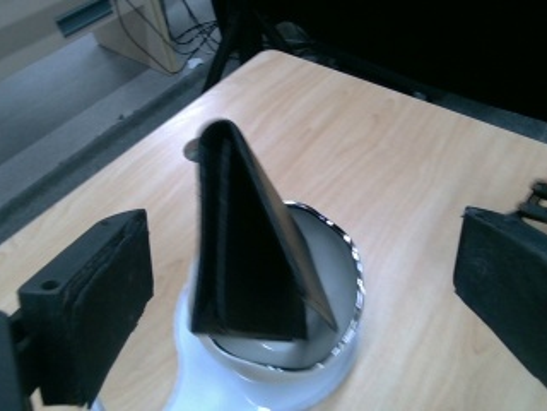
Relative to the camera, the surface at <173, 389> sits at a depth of 11.9 inches.
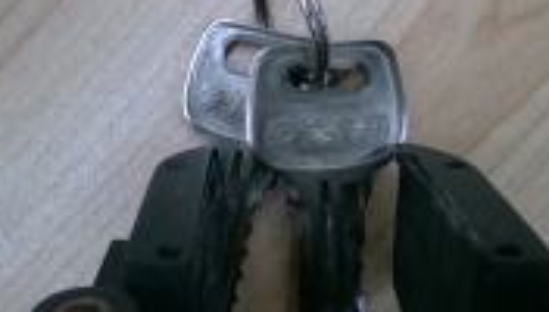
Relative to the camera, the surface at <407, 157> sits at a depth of 3.6 inches.
